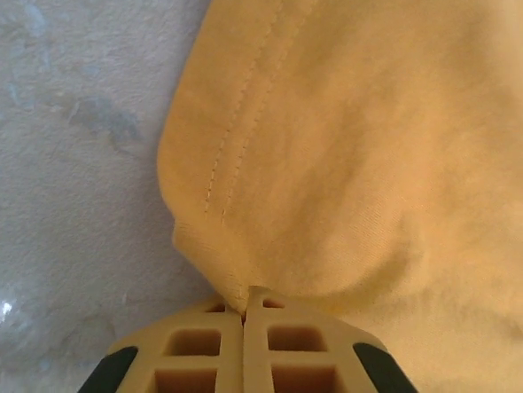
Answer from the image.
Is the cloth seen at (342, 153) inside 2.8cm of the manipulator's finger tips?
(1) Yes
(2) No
2
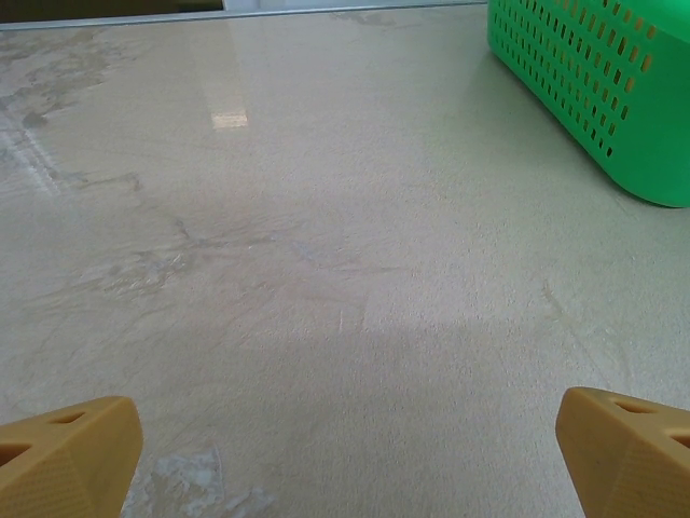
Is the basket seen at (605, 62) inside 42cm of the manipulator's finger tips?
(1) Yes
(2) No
1
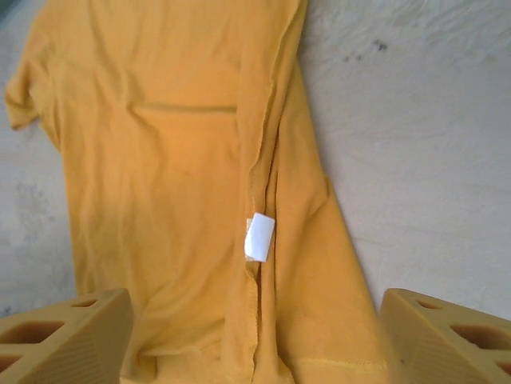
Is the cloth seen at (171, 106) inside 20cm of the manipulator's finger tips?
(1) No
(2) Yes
1
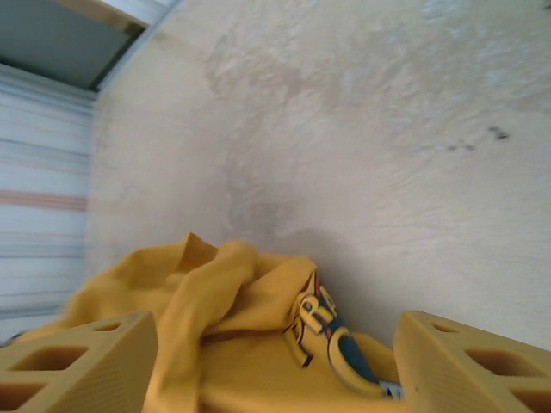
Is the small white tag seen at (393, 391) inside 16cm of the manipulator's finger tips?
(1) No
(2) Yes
2
